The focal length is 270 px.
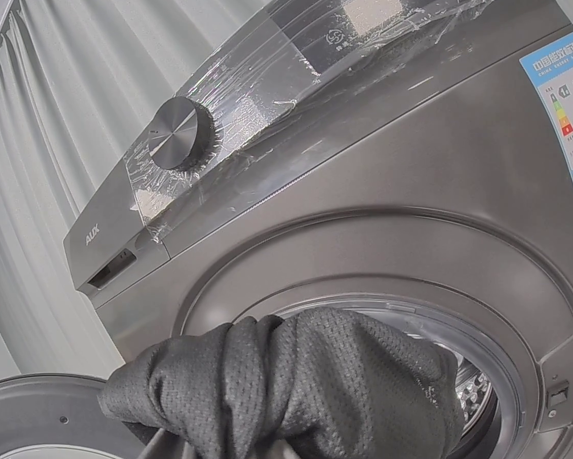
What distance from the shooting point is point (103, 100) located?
835 mm

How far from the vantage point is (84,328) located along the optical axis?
1.153 meters

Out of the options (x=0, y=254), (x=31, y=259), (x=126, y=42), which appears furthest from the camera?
(x=0, y=254)

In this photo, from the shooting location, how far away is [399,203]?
6.85 inches

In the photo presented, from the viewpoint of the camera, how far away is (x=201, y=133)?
186 mm

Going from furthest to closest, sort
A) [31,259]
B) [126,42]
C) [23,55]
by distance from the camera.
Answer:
[31,259]
[23,55]
[126,42]

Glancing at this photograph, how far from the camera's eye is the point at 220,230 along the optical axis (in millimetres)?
215

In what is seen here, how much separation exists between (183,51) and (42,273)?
62.75 inches

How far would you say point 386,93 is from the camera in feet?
0.518

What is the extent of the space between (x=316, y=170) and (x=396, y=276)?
9.5 cm

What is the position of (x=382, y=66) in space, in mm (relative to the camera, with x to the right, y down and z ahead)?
(62, -98, 152)

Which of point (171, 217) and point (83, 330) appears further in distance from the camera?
point (83, 330)

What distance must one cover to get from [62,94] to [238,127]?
1.331m

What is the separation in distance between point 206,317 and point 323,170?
183 millimetres

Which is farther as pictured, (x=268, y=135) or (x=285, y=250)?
(x=285, y=250)

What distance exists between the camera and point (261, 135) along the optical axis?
181mm

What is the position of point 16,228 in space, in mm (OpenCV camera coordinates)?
(-1875, -67, 1264)

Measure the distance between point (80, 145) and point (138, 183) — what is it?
103.8 cm

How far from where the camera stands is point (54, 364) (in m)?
1.478

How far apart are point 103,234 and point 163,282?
9.8 cm

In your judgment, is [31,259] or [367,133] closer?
[367,133]

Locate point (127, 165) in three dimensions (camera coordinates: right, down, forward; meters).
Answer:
(-0.157, -0.070, 0.237)

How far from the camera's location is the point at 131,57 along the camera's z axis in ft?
2.564
